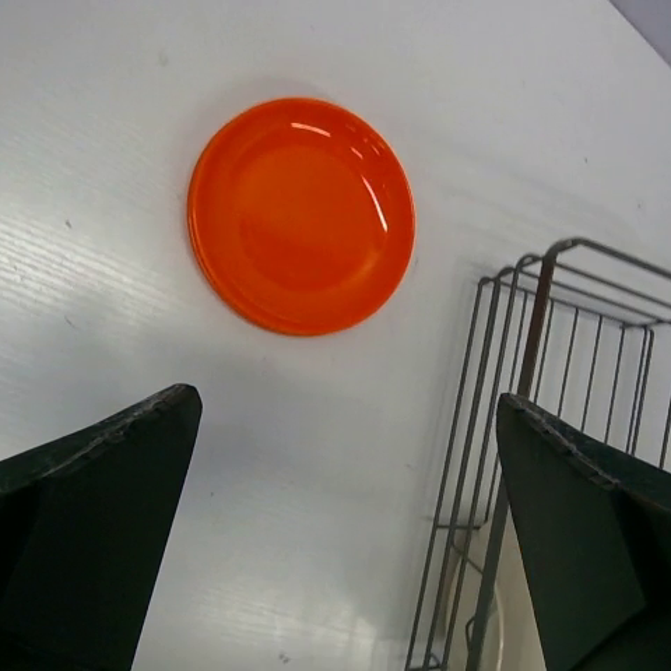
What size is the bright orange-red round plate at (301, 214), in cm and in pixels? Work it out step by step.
Actual size ≈ 15.4 cm
Edge pixels: (301, 98), (301, 336)
Size in pixels = 336 - 98 = 238 px
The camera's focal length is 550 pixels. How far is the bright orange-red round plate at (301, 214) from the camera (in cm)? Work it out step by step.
Depth = focal length × actual size / size in pixels = 550 × 15.4 / 238 = 35.6 cm
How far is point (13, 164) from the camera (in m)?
0.30
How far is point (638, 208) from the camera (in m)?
0.52
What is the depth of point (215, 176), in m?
0.34
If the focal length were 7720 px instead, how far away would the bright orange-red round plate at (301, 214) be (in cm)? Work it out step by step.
Depth = focal length × actual size / size in pixels = 7720 × 15.4 / 238 = 499.5 cm
